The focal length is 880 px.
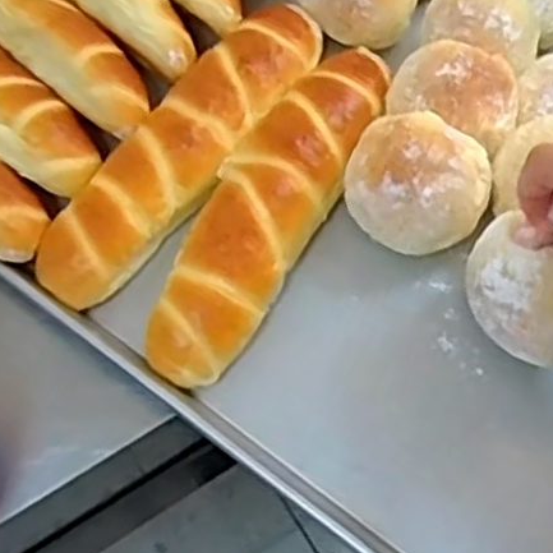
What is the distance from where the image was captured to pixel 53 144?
50.7 cm

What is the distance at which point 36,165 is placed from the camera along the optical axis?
1.644ft

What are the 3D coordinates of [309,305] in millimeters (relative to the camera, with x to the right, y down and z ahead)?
(19, 16, 491)

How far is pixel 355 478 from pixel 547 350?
11.7 centimetres

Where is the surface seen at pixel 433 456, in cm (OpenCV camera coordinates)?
(8.3, 9.5, 46.6)

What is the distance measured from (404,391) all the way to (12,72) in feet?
0.965

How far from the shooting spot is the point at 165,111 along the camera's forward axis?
51.2 cm

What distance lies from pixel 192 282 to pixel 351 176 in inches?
4.23

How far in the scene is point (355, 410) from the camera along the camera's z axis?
1.550 ft

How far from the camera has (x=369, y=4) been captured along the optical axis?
1.780 feet

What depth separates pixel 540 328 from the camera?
1.424ft

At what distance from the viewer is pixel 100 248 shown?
1.590 ft

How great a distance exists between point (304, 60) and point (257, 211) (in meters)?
0.118

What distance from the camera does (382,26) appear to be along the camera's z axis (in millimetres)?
551

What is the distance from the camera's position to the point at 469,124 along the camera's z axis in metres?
0.494

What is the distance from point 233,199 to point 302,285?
2.41 inches

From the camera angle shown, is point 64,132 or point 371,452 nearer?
point 371,452

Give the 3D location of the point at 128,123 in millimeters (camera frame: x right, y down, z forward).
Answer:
(-86, -89, 514)

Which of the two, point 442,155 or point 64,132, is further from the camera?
point 64,132

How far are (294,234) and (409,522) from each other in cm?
16.3
